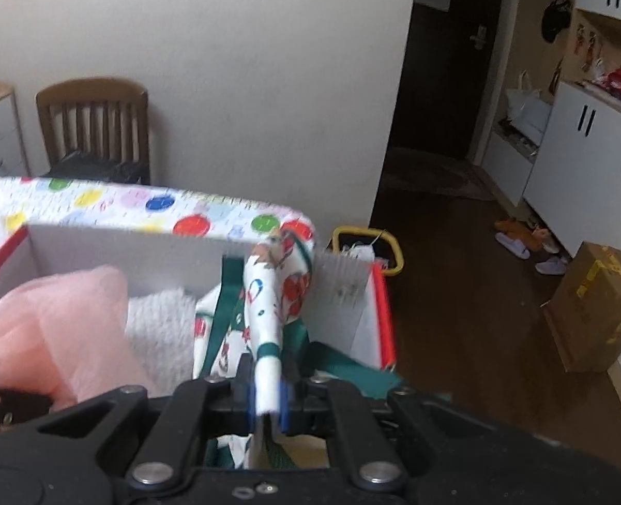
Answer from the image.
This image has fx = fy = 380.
[request] The box at pixel [132, 246] is how far from the camera? Reply in plain English.
[reply] The range from the camera to the box at pixel [132, 246] is 25.6 centimeters.
[request] The brown carton at pixel [596, 308] is how far from the camera? Reply in plain English.
[reply] The range from the camera to the brown carton at pixel [596, 308] is 116.3 centimeters.
[request] The wooden chair at pixel [93, 127] is how far from the camera? Reply in plain English.
[reply] The range from the camera to the wooden chair at pixel [93, 127] is 106.8 centimeters.
